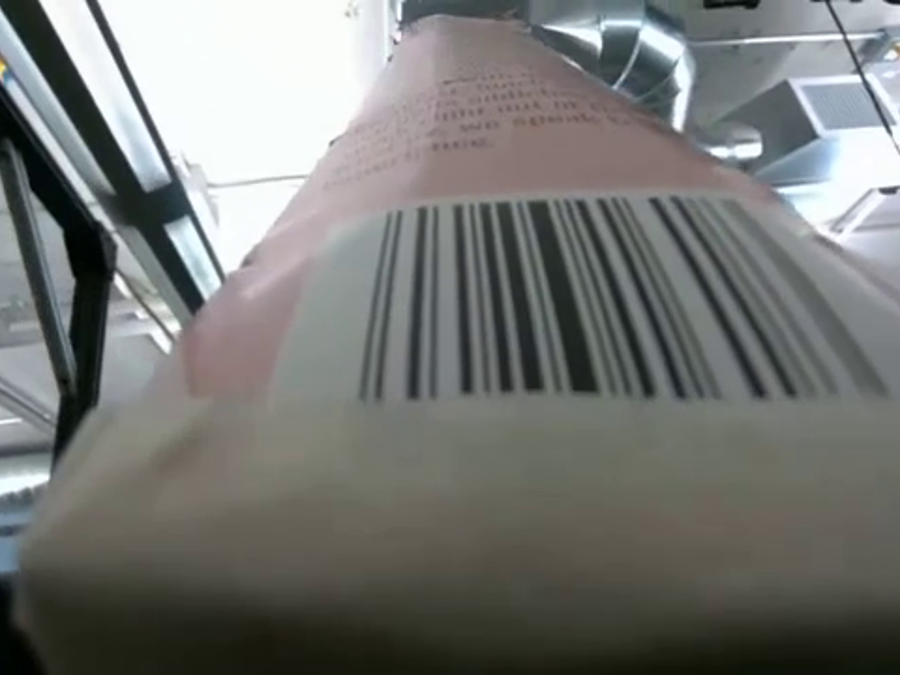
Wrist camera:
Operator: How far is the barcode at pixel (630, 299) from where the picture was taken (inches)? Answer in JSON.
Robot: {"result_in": 2.1}
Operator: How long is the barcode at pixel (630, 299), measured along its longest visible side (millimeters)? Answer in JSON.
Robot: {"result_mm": 39}
